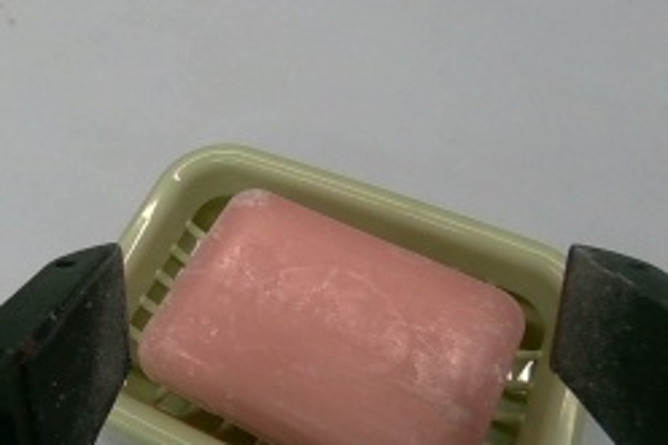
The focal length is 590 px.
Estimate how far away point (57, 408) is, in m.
0.073
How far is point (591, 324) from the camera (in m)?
0.090
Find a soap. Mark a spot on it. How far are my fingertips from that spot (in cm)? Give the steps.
Where the fingertips would meet: pixel (338, 292), depth ≈ 11.2 cm
Soap: pixel (324, 335), depth ≈ 12.8 cm
Ahead = object depth - fingertip depth = 12.8 - 11.2 = 1.6 cm
Right of the fingertips ≈ -0.2 cm
Down from the fingertips ≈ 1.0 cm
Total distance = √(ahead² + right² + down²) = √(1.6² + (-0.2)² + 1.0²) = 1.9 cm
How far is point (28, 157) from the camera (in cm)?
21.5
